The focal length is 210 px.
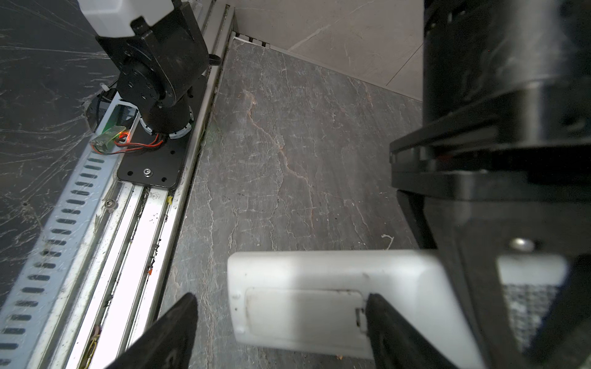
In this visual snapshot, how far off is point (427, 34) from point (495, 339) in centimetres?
11.9

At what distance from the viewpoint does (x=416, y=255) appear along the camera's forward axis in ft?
0.32

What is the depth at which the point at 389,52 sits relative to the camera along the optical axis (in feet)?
1.73

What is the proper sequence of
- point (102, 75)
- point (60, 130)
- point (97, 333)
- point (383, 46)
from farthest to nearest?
point (383, 46), point (102, 75), point (60, 130), point (97, 333)

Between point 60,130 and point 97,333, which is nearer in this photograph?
point 97,333

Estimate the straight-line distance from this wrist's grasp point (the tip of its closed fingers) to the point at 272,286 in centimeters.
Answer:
1.4

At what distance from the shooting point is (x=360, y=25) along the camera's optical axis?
0.48 m

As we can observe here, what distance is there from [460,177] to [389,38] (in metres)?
0.58

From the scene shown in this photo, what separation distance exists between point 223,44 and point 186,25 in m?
0.26

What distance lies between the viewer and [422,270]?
0.09m

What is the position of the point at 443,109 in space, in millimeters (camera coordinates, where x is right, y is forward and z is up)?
(66, 85, 29)

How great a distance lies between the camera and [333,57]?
0.55 meters

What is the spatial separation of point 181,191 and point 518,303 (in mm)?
311

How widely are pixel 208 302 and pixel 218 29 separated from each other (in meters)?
0.47

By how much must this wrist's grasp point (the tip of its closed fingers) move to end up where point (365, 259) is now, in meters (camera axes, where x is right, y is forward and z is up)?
(0.041, 0.006, 0.016)

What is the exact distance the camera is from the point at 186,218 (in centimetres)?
27.4

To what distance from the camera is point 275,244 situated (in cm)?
29.4

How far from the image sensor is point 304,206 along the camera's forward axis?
0.33 m

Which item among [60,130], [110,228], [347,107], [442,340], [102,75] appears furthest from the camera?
[347,107]

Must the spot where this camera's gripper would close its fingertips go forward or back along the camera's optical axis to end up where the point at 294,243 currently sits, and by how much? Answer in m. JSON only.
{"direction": "forward", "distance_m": 0.208}

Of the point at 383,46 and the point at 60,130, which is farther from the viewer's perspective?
the point at 383,46

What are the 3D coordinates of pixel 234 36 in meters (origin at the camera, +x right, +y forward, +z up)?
(-0.104, 0.441, 0.297)

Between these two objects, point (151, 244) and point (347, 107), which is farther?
point (347, 107)

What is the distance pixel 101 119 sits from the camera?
287 millimetres

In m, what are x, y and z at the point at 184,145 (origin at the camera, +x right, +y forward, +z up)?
(-0.143, 0.301, 0.053)

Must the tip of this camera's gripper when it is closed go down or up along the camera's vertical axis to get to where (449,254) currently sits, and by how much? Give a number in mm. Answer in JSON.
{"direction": "up", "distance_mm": 26}

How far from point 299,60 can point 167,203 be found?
39.3 cm
